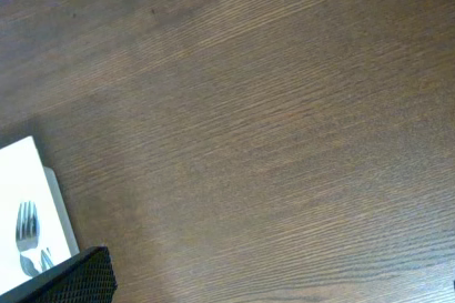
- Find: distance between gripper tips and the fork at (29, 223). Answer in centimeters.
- Approx. 37.2 cm.
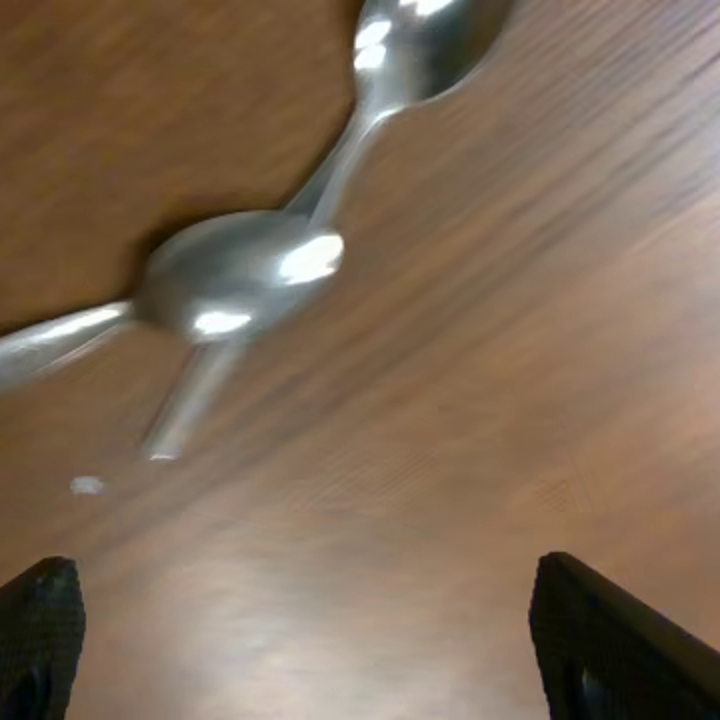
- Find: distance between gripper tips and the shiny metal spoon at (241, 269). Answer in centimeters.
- Approx. 8.1 cm.
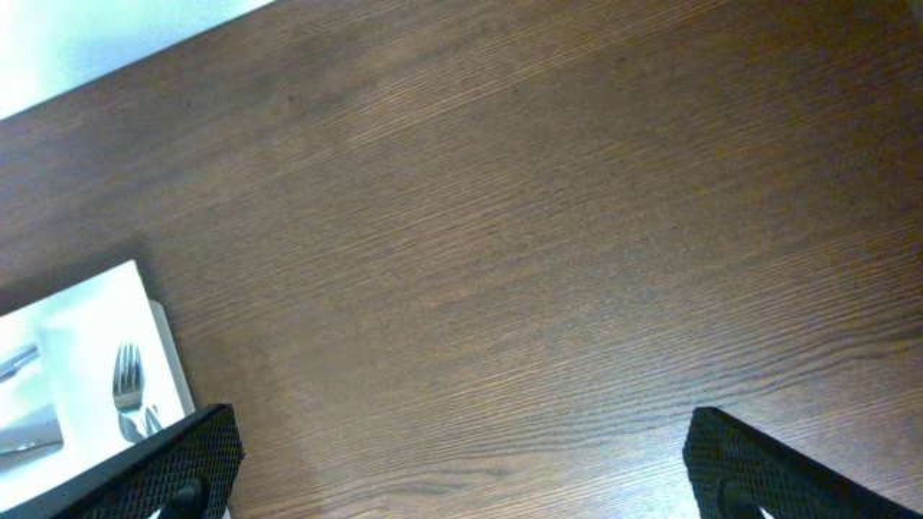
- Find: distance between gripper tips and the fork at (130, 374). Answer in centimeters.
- Approx. 37.2 cm.
